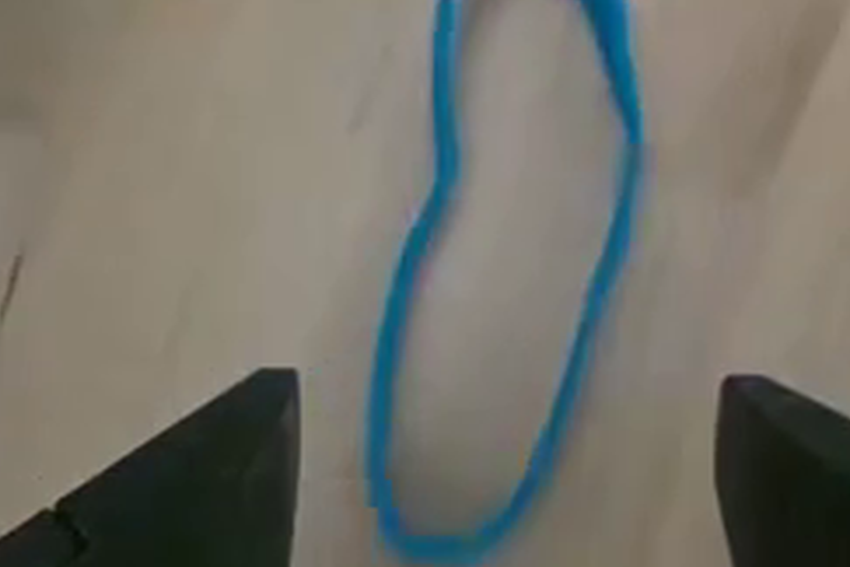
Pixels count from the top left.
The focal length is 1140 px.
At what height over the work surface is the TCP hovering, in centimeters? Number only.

2.4

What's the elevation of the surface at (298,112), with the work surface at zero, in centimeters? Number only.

0.0

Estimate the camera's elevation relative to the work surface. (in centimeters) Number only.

13.5

